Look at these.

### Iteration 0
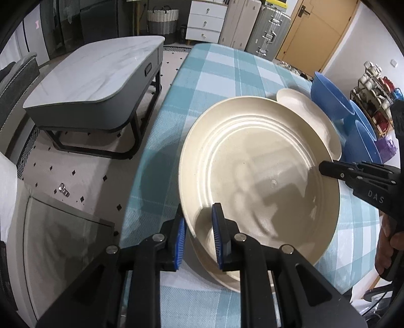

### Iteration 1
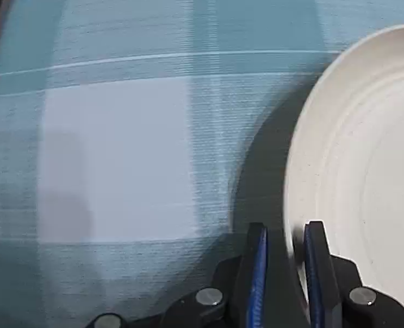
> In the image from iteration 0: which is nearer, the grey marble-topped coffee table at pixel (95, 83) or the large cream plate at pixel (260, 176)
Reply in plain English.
The large cream plate is nearer the lens.
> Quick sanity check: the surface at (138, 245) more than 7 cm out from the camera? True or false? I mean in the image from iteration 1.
True.
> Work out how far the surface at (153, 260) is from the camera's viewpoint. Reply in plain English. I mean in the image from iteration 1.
Somewhere near 13.8 cm.
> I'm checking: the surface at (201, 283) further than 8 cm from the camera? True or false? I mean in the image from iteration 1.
True.
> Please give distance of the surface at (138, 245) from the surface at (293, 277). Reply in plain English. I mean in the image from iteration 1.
The distance is about 6.6 cm.
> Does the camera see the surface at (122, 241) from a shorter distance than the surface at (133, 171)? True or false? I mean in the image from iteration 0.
True.
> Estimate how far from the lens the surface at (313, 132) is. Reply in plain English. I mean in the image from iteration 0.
Maybe 15.9 cm.
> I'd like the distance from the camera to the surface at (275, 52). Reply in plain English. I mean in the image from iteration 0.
119.4 cm.
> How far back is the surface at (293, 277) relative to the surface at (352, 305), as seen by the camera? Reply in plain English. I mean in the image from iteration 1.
My estimate is 4.8 cm.
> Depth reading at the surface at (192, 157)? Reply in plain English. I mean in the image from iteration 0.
Roughly 13.6 cm from the viewpoint.
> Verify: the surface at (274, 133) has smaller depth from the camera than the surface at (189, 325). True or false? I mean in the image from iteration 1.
False.
